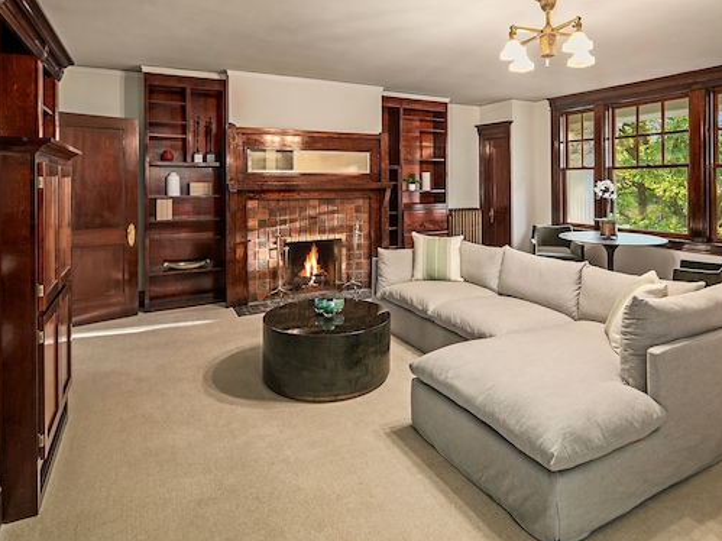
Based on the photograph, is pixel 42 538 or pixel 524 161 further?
pixel 524 161

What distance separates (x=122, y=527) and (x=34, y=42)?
267 centimetres

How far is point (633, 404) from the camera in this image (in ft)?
6.90

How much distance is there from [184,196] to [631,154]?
5423 millimetres

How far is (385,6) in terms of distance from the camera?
3709 mm

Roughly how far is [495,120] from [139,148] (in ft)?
16.2

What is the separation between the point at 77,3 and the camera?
3.80m

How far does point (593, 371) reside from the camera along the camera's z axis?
95.9 inches

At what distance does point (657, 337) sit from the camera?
7.35 ft

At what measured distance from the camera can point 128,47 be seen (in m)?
4.88

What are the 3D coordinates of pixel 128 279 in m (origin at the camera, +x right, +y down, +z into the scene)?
(-2.43, 0.10, 5.67)

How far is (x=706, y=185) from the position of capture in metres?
5.56

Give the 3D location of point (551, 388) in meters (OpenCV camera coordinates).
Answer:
(0.82, 0.50, 2.22)

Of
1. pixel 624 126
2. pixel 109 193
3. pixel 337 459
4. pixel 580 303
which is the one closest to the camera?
pixel 337 459

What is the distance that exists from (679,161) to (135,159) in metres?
6.00

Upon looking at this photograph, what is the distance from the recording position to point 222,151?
6.23 m

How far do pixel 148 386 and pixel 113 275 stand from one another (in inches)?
90.5

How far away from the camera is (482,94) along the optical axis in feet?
23.5

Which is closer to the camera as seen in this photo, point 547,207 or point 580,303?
point 580,303

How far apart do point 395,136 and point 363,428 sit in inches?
205

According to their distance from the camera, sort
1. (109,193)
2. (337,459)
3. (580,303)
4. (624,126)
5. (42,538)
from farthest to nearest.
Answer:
1. (624,126)
2. (109,193)
3. (580,303)
4. (337,459)
5. (42,538)

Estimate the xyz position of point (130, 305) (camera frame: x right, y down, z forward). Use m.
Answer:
(-2.40, 0.37, 5.69)

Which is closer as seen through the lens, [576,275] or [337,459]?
[337,459]
